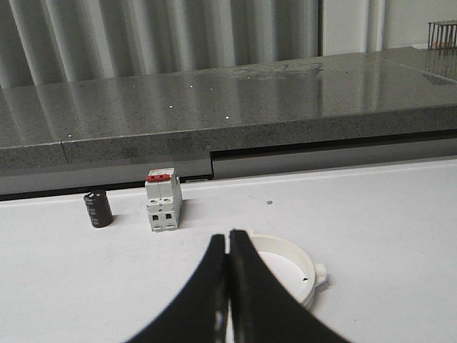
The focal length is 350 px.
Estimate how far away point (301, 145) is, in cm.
58.9
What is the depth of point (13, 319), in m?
0.359
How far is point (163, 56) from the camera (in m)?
1.097
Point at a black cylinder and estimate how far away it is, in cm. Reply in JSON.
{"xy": [96, 200], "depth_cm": 48.5}
